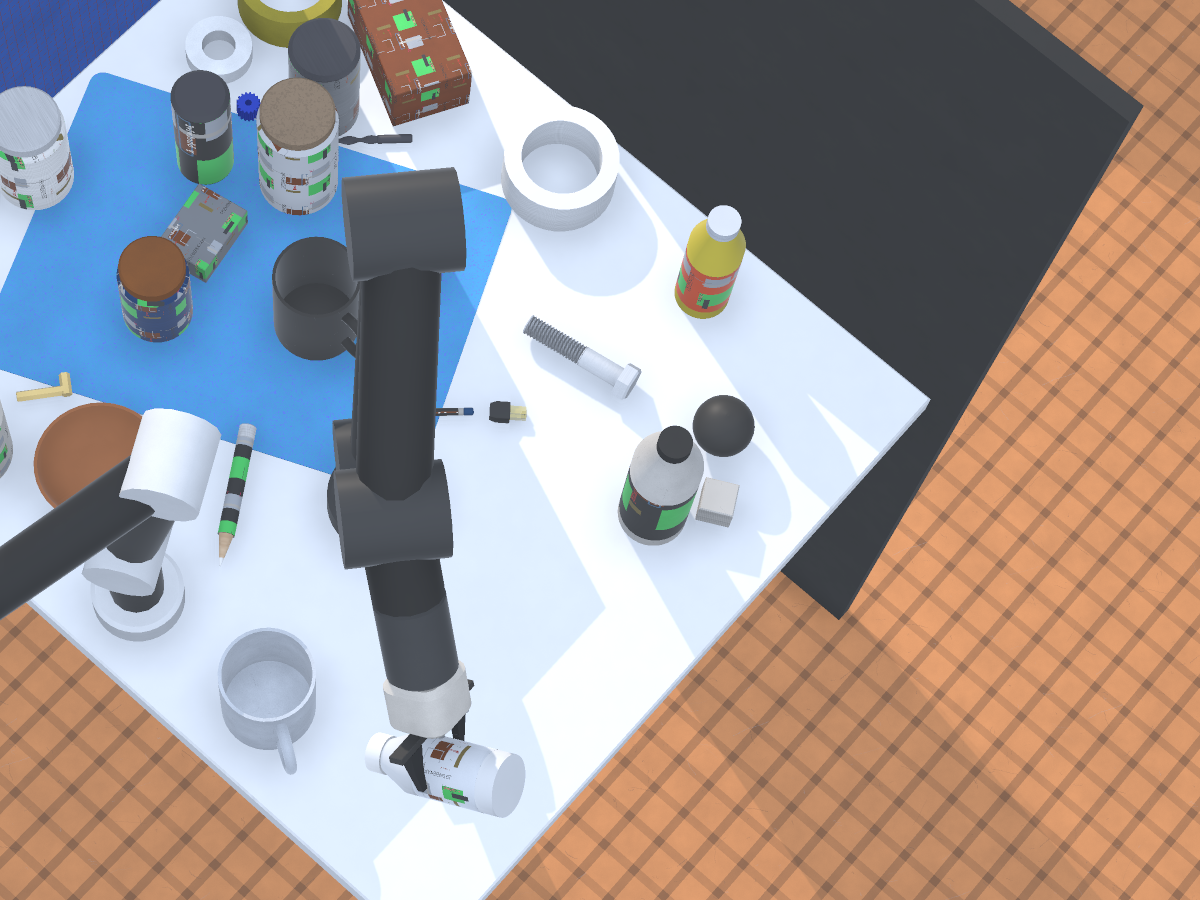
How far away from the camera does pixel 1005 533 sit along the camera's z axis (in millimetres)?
3591

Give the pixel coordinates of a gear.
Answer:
(248,106)

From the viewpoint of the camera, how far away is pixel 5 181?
100.51 inches

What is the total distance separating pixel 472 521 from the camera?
2.534 metres

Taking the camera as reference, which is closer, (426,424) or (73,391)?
(426,424)

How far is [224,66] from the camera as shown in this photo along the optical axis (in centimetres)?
265.1

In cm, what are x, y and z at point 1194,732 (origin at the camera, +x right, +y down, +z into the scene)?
(74.6, 35.5, 352.0)

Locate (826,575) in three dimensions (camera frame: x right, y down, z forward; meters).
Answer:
(0.278, 0.154, 3.446)

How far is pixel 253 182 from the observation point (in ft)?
8.634

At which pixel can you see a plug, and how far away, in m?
(506, 412), 2.560 m

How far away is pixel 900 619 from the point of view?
3537 millimetres

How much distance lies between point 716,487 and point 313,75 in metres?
0.522

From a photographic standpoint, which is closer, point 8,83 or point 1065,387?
point 8,83

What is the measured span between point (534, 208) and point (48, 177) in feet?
1.460

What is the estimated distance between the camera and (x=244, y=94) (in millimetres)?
2644

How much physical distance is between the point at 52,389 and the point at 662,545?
22.39 inches

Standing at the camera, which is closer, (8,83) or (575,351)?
(575,351)

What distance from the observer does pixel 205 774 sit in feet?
11.103

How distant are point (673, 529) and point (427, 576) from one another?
55.7 centimetres
